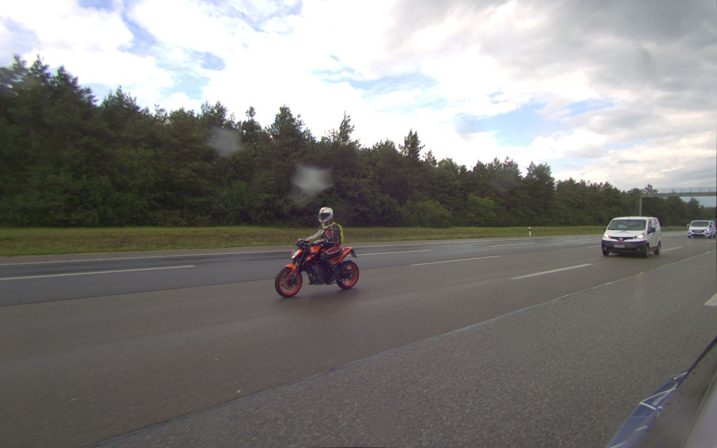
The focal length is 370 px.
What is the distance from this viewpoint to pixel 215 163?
3123cm

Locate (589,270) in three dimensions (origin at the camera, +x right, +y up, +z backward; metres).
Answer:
(7.25, -1.49, -11.38)

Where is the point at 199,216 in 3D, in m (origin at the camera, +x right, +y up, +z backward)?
(-11.24, 0.25, -26.97)

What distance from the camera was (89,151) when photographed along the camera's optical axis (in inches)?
985

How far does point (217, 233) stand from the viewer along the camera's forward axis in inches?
966

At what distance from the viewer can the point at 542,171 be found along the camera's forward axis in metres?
65.3

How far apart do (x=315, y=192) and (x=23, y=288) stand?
88.1 feet

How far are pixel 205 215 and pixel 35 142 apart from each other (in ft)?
36.2

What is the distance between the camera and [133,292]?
7.60 meters

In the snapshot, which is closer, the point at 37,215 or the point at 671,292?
the point at 671,292

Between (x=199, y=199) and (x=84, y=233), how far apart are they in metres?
8.05

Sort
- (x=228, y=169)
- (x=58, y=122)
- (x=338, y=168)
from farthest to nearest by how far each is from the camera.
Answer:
(x=338, y=168), (x=228, y=169), (x=58, y=122)

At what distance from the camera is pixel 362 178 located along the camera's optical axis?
35.2 meters

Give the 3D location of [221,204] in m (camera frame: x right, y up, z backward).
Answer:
(-10.41, 1.16, -29.13)

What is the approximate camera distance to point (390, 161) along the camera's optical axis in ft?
162

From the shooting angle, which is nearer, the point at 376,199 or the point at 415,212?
the point at 376,199

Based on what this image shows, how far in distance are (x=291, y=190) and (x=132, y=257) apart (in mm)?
19167

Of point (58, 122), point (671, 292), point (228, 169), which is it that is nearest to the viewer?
point (671, 292)

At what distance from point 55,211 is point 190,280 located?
19.5m

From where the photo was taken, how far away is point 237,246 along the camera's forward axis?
2027cm

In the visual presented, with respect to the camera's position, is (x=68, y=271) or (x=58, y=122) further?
(x=58, y=122)

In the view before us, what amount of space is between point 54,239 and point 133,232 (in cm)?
364

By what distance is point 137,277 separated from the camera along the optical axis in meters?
9.20
